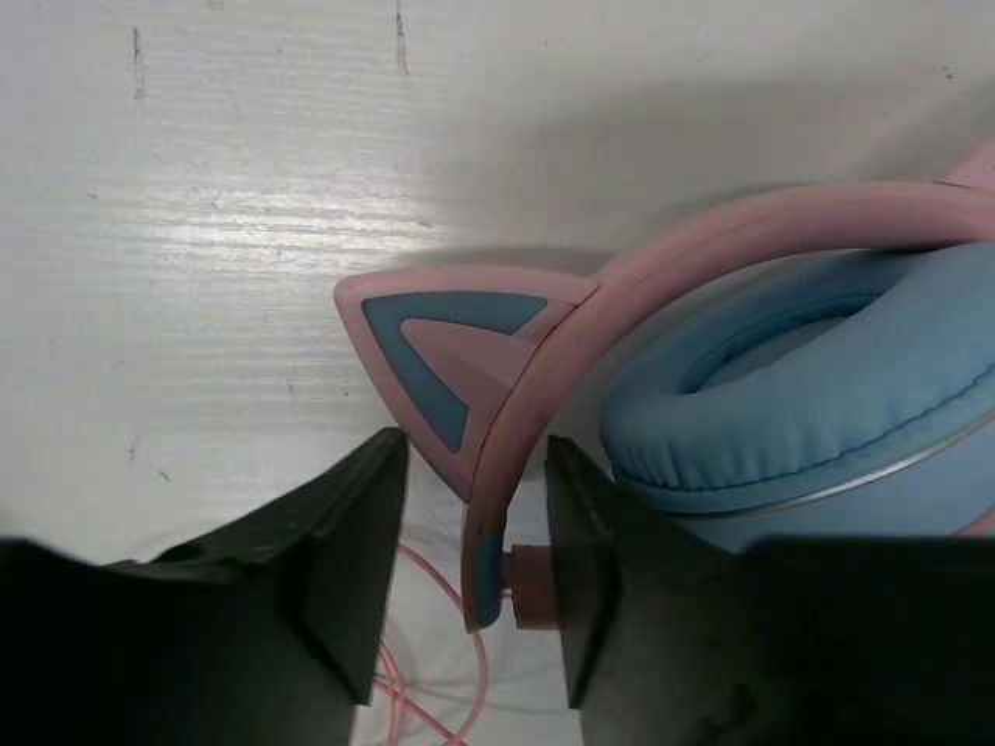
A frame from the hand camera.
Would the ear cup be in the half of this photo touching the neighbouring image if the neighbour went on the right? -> Yes
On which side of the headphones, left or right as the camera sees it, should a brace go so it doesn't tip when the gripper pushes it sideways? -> Right
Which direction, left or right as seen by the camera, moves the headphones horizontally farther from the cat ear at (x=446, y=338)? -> Right
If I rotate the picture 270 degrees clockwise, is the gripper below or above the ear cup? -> Below
